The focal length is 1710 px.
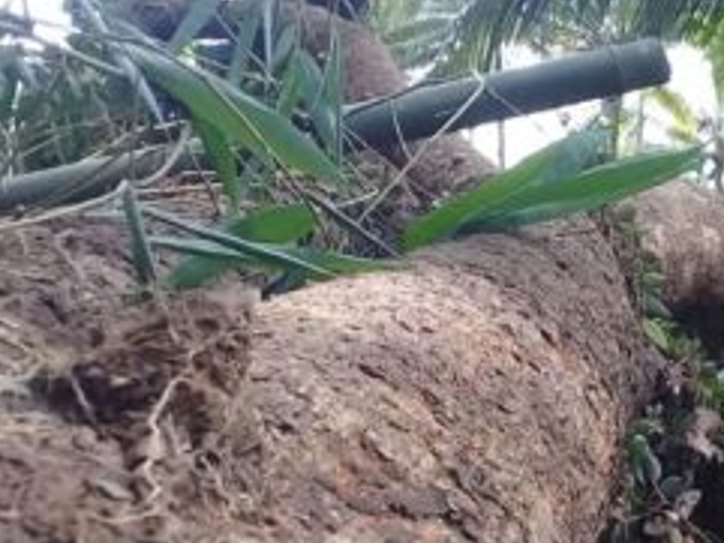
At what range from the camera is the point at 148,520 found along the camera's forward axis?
0.93m

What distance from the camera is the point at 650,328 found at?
7.74 ft

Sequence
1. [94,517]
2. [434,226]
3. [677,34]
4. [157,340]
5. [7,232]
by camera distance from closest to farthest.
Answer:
1. [94,517]
2. [157,340]
3. [7,232]
4. [434,226]
5. [677,34]

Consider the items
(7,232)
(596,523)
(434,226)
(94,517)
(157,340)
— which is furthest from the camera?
(434,226)

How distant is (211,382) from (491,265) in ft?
2.91

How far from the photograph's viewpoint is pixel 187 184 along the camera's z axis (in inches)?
86.8

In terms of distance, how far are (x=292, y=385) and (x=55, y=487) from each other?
1.06 feet

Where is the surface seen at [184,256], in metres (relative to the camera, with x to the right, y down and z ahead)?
(-0.16, -0.01, 1.59)

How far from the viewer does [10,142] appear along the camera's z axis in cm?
184

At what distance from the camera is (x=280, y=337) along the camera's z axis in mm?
1352

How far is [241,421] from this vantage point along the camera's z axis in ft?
3.59

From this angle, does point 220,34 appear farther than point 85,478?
Yes

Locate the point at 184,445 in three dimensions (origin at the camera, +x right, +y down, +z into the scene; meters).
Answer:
(-0.10, 0.10, 1.02)

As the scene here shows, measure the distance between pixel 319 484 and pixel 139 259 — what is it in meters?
0.32

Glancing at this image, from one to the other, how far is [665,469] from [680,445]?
0.15ft

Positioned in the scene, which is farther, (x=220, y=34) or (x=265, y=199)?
(x=220, y=34)

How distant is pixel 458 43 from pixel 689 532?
905 cm

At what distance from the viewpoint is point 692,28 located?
12568 mm

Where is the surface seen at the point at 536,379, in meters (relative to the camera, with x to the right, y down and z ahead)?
(0.17, 0.11, 1.67)

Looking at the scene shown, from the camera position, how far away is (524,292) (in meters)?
1.89

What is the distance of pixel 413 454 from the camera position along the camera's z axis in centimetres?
124

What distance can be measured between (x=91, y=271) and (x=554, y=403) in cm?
48

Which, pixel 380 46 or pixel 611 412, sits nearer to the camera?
pixel 611 412
